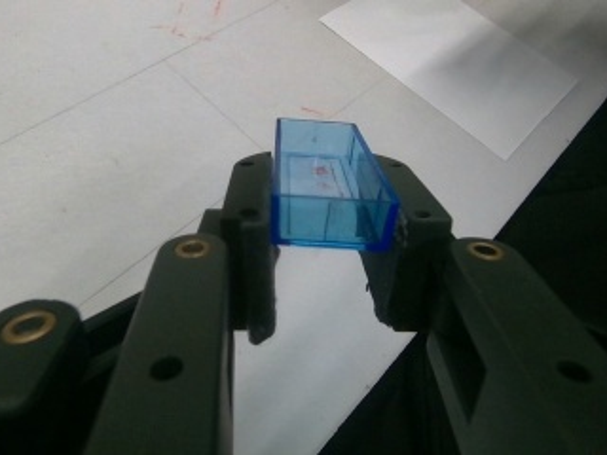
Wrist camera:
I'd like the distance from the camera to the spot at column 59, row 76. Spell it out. twenty-two centimetres
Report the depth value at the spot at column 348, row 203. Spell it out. nine centimetres
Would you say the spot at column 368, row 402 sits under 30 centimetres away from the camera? yes
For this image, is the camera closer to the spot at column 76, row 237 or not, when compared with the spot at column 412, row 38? yes
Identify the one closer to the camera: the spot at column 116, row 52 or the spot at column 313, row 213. the spot at column 313, row 213
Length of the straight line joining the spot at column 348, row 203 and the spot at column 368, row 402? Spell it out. eleven centimetres
